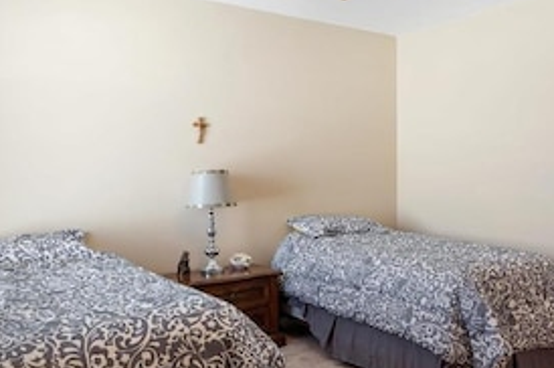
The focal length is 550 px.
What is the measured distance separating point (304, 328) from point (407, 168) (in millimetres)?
1678

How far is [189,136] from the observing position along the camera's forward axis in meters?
4.11

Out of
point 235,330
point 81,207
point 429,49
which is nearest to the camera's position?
point 235,330

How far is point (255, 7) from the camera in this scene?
424 cm

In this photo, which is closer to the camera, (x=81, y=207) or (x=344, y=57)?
(x=81, y=207)

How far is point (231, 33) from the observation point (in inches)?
166

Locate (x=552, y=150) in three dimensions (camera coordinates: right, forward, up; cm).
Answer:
(185, 342, 22)

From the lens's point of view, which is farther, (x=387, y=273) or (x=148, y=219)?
(x=148, y=219)

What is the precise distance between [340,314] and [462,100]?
1962 millimetres

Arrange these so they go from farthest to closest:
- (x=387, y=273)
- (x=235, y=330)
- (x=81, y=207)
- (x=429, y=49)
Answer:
(x=429, y=49) → (x=81, y=207) → (x=387, y=273) → (x=235, y=330)

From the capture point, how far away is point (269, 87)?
173 inches

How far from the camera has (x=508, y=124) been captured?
3.76m

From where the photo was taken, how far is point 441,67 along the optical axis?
4403 mm

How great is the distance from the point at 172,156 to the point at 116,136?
39 centimetres

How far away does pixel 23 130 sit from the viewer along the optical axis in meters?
3.62

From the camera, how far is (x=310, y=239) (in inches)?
159

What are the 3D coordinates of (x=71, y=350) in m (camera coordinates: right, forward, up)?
(-0.62, 1.93, -0.53)

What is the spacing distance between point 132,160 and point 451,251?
2181mm

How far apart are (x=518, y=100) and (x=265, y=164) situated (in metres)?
1.97

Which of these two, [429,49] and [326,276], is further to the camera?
[429,49]

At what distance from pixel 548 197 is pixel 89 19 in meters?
3.20

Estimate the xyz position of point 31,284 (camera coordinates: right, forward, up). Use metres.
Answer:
(-1.08, 2.81, -0.45)

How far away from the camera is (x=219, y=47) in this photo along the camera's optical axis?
418cm
